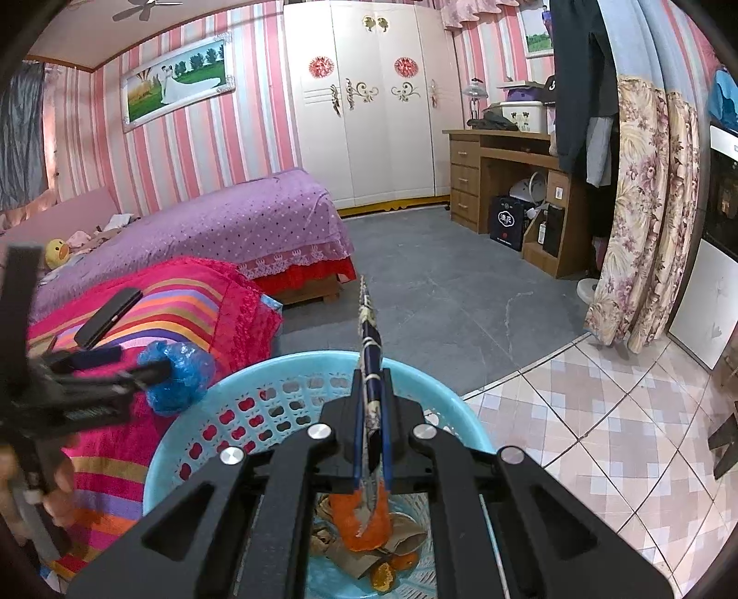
Tell me which of the blue basket @ (294, 368) and point (434, 384) sits nearer to the lens.
(A) the blue basket @ (294, 368)
(B) point (434, 384)
Answer:
(B) point (434, 384)
the depth at point (372, 232)?
(A) 944.3 cm
(B) 441.2 cm
(C) 206.1 cm
Answer:
(C) 206.1 cm
What depth would a depth sensor at the camera report for point (490, 125)?
(A) 150.3 cm
(B) 75.0 cm
Answer:
(A) 150.3 cm
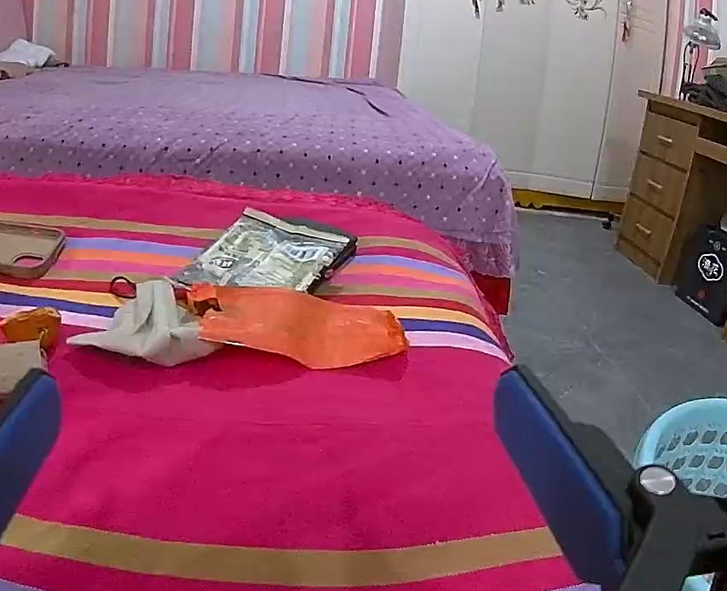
the depth at point (613, 240)?
(A) 144.5 cm
(B) 240.4 cm
Answer:
(B) 240.4 cm
What depth would a depth sensor at the camera report for point (195, 21)?
(A) 260.9 cm
(B) 160.7 cm
Answer:
(A) 260.9 cm
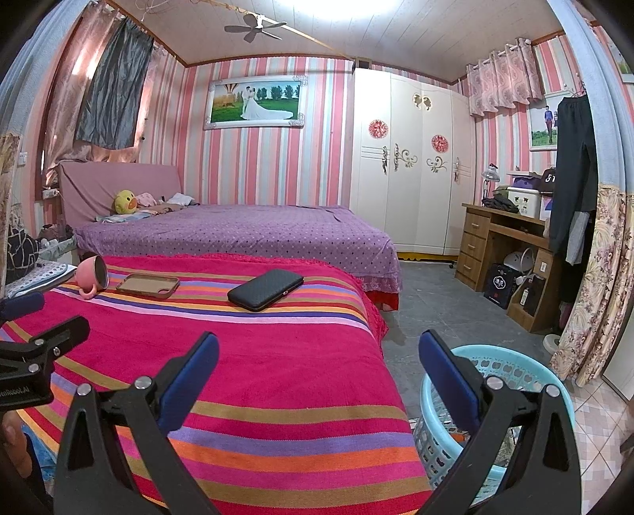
the depth at point (334, 380)?
(A) 4.0 cm
(B) 7.4 cm
(C) 25.5 cm
(D) 13.7 cm
Answer:
(C) 25.5 cm
What depth would a depth sensor at the camera report for point (201, 197)?
(A) 164.4 cm
(B) 295.8 cm
Answer:
(B) 295.8 cm
